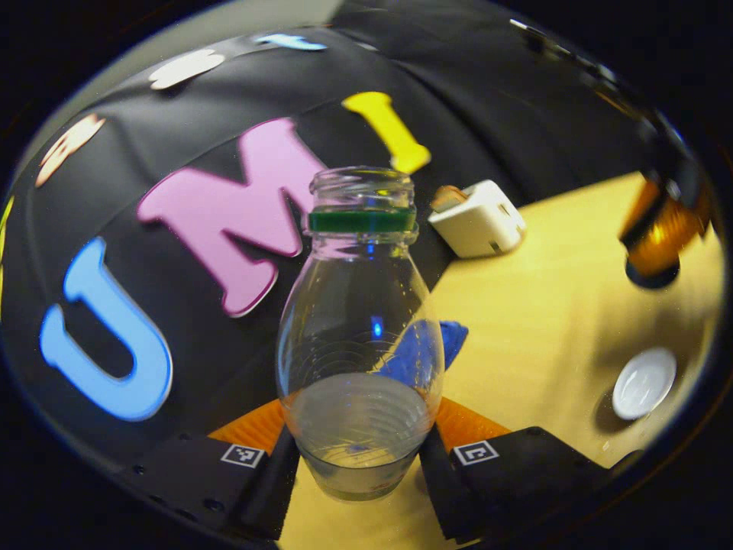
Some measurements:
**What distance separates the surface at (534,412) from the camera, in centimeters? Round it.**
Approximately 20 cm

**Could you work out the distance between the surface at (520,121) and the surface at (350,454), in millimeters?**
Approximately 752 mm

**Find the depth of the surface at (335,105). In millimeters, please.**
Approximately 451 mm

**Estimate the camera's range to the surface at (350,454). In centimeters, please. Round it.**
Approximately 7 cm

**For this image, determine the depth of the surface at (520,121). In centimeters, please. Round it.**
Approximately 42 cm

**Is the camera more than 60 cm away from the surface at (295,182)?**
No

